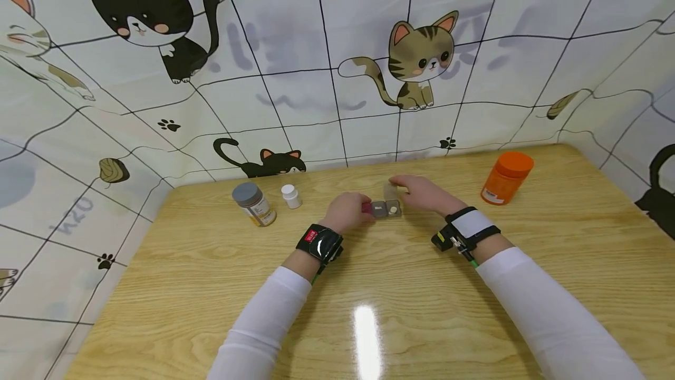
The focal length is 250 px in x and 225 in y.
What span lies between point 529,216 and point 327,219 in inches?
14.80

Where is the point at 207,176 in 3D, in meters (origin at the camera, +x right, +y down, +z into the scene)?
(-0.337, -0.043, 0.668)

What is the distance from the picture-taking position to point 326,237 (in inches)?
15.70

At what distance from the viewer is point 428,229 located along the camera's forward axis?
1.588 ft

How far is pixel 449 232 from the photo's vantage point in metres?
0.383

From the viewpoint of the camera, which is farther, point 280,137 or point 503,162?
point 280,137

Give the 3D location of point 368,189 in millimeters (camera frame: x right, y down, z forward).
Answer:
(80, -3, 567)

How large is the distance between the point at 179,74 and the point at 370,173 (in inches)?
16.53

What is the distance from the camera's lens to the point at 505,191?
0.455 meters

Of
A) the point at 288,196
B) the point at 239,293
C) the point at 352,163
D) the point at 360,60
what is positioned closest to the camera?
the point at 360,60

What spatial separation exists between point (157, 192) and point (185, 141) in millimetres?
206

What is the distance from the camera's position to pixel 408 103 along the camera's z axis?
1.557 ft

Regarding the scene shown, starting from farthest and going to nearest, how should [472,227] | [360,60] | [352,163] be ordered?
[352,163] > [360,60] > [472,227]

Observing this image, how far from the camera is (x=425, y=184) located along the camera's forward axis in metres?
0.423

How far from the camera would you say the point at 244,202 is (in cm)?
47.1

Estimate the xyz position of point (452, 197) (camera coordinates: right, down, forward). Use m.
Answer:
(0.188, 0.011, 0.396)

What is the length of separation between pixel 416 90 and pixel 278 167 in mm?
363

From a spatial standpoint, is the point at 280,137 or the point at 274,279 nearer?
the point at 274,279

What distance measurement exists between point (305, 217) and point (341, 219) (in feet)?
0.505

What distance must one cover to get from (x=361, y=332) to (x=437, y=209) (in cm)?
23.7

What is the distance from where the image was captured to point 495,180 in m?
0.445

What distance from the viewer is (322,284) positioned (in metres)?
0.438

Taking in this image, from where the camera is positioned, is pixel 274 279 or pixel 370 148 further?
pixel 370 148
